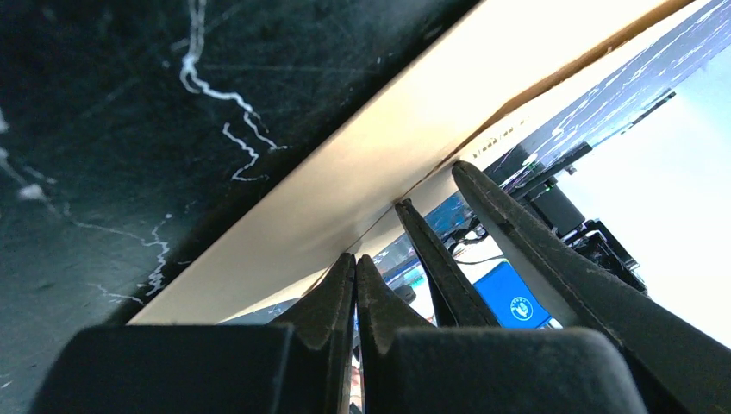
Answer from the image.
Question: How far does pixel column 623, row 39 lie from the point of view of this shot? Give it in millimetres.
Answer: 108

Question: So how far away from us is pixel column 618, row 25 in this picture? Give it in millimetres.
Answer: 95

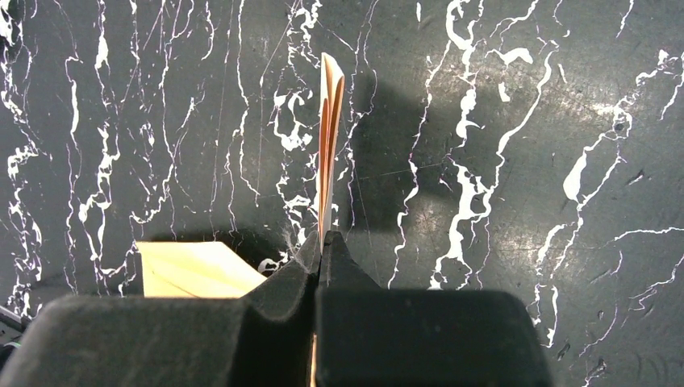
Question: How far does pixel column 428, row 53 lie from the point of view of this shot? Give it in millimetres.
Answer: 211

Question: So how far away from us is pixel column 46, row 339 in this picture? Give it in millimetres.
Answer: 31

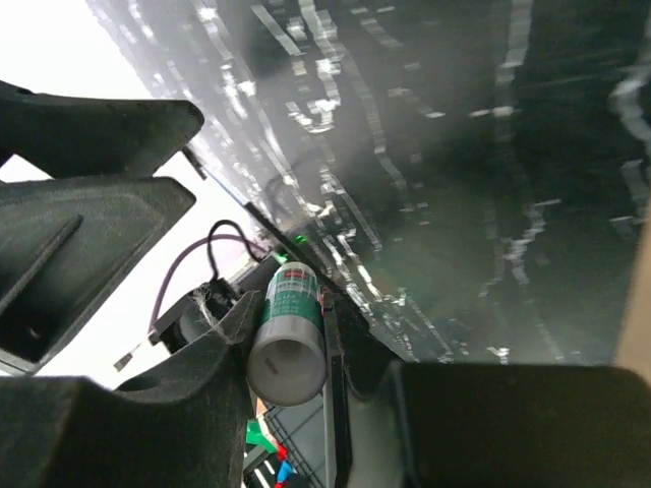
Question: How far does pixel column 496, row 347 lie from the point of view of this shot? Give it in millimetres.
Answer: 152

Question: So how far away from us is pixel column 484, row 94 in this picture? Give it in millimetres.
Answer: 73

